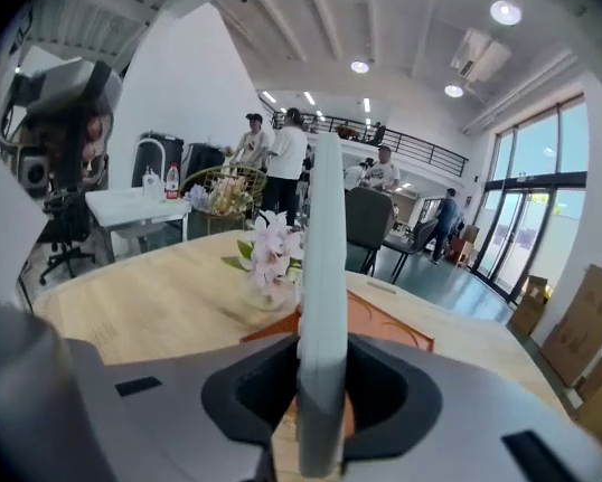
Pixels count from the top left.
distance from camera to pixel (478, 205) in m?
3.23 m
Need the camera-distance difference: pixel (400, 113) minus pixel (182, 268). Use m.
3.81 m
4 m: is pixel (226, 135) farther than that from the camera? Write 1 for yes and 0 for no.
0
Can you tell me whether pixel (388, 321) or pixel (455, 331) is closer to the camera?
pixel (388, 321)
Can you estimate how far pixel (478, 205) is from pixel (182, 268) in m?
6.12 m
